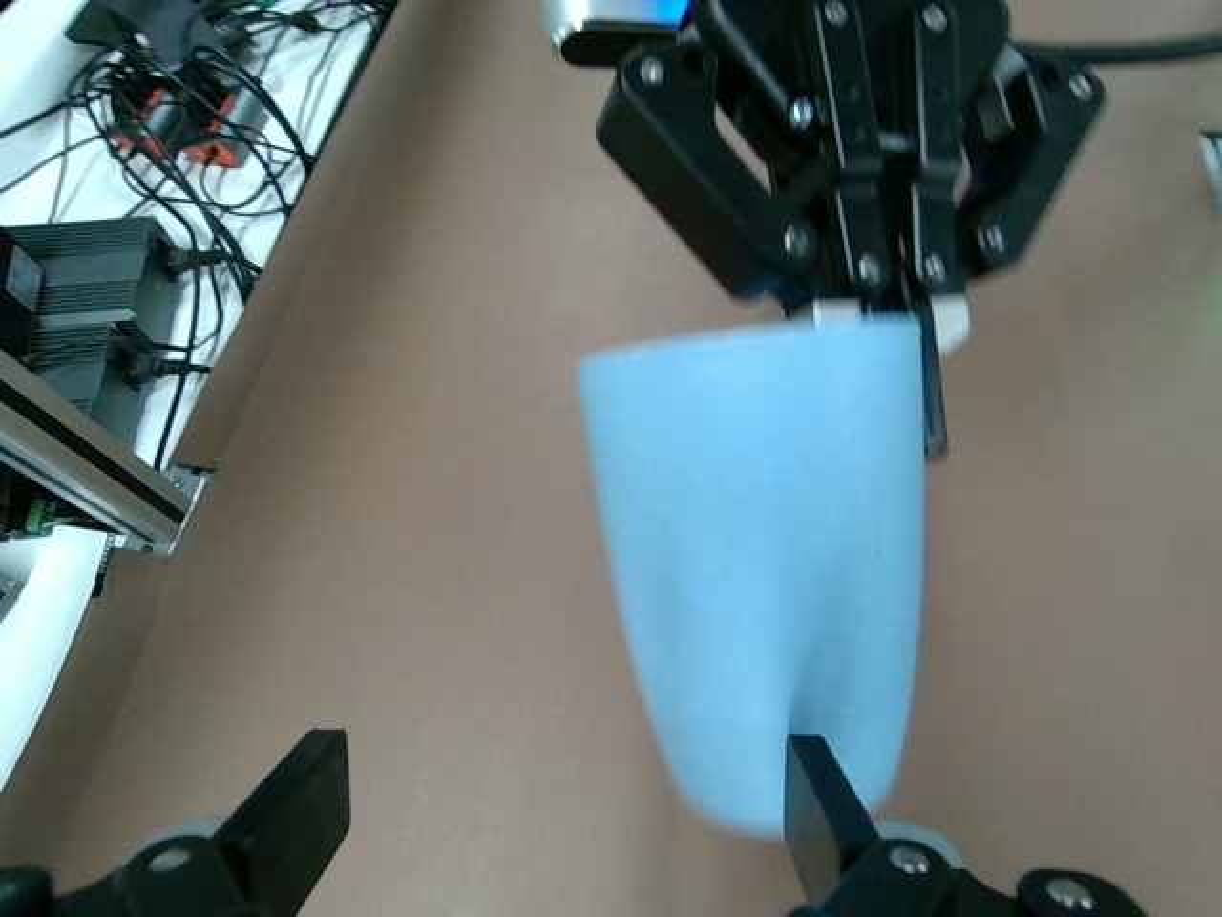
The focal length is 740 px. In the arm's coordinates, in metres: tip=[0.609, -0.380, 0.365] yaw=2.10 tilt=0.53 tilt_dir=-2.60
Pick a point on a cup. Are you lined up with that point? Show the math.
Cup: pixel (757, 453)
Spot straight below the gripper: (612, 792)
Error right in the picture ≈ 0.038 m
Error up in the picture ≈ 0.046 m
Picture right, in the arm's axes = (cos(yaw), sin(yaw)) = (cos(2.10), sin(2.10)) = (-0.505, 0.863)
Picture up, in the arm's axes = (-sin(yaw), cos(yaw)) = (-0.863, -0.505)
Move = error right × picture right + error up × picture up = 0.038 × (-0.505, 0.863) + 0.046 × (-0.863, -0.505) = (-0.059, 0.010) m
Target = tip + move = (0.609, -0.380) + (-0.059, 0.010) = (0.550, -0.370) m
Length of the move = √((-0.059)² + 0.010²) = 0.060 m
Lined up (within 0.02 m)? 0.060 ≥ 0.02, so no
